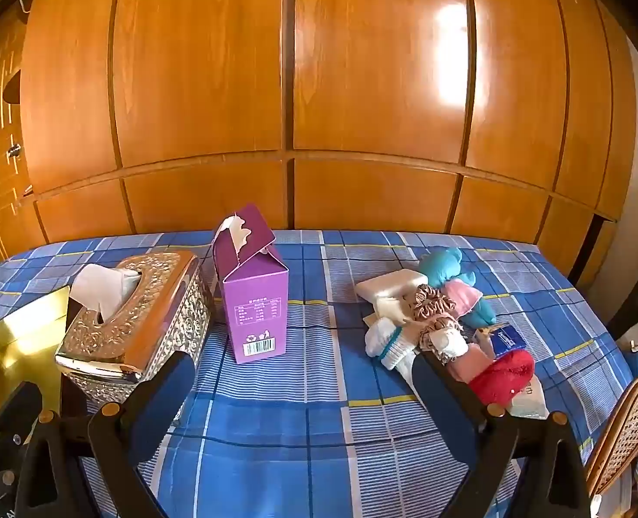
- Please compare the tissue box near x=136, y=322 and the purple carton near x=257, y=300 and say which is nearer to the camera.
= tissue box
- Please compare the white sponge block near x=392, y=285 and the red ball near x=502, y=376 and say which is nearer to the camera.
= red ball
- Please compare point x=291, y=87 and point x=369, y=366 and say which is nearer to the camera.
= point x=369, y=366
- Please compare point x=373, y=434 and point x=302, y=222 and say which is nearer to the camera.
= point x=373, y=434
